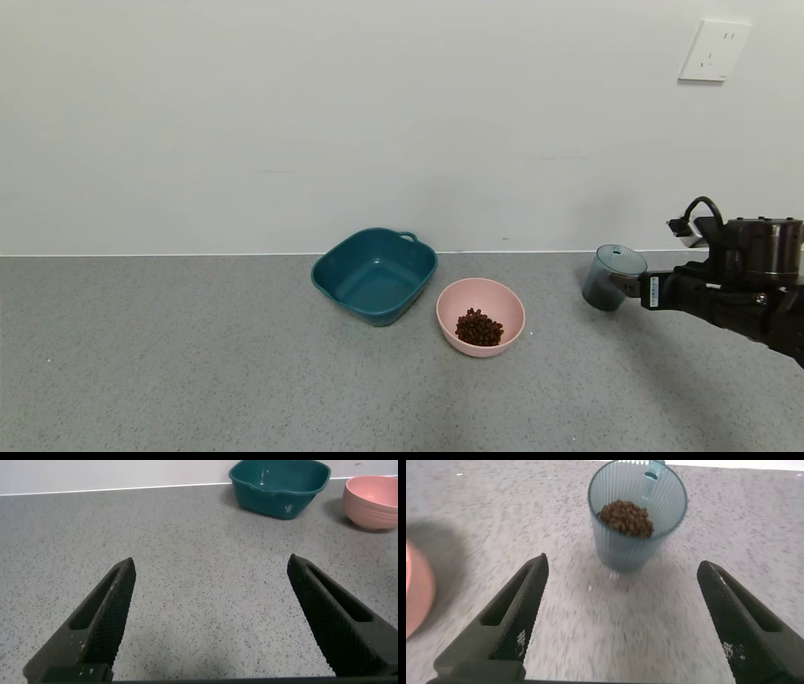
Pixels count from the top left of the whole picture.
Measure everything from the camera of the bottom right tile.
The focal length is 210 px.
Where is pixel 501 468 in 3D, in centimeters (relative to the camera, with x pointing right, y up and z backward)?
(-15.4, 15.4, -30.8)

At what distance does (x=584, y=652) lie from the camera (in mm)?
233

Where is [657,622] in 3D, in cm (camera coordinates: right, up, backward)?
(6.3, -6.0, -24.7)

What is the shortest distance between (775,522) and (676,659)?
9.67 inches

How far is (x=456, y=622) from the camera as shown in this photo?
0.238 m

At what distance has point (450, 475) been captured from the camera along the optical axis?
11.83 inches

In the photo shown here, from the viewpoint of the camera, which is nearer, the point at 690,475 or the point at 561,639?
the point at 561,639

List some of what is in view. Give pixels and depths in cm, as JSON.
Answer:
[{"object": "cup", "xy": [637, 540], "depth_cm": 16.4}]

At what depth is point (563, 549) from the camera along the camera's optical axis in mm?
271

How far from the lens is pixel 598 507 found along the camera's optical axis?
0.211 metres

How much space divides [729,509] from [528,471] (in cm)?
30.1

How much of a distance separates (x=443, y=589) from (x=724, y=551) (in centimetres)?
36.3

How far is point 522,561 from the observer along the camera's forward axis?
10.38 inches

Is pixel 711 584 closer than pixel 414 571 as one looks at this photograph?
Yes

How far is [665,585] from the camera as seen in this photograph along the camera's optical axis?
0.855 feet

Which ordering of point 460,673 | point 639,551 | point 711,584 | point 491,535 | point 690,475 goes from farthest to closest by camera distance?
point 690,475 > point 491,535 > point 639,551 > point 711,584 > point 460,673

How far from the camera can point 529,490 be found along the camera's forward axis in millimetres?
297

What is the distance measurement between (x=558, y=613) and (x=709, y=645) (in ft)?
0.595
